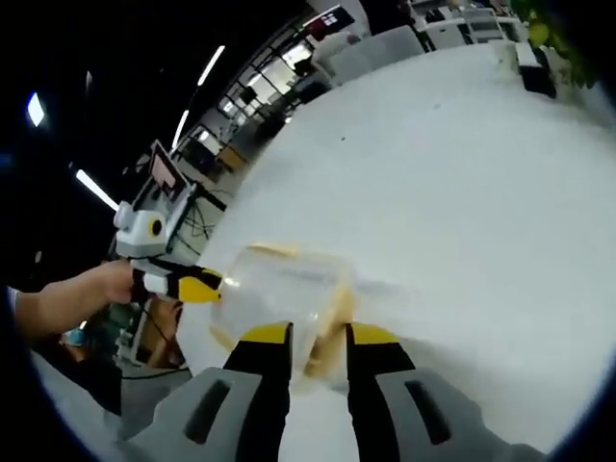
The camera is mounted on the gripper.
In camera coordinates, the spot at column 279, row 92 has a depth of 450 cm.
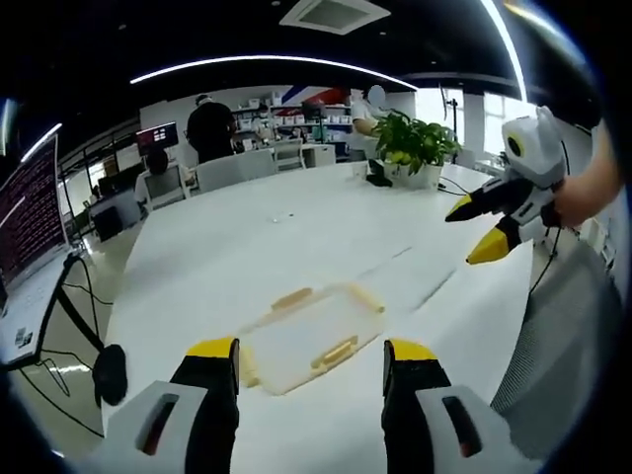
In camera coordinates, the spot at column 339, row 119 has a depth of 547 cm.
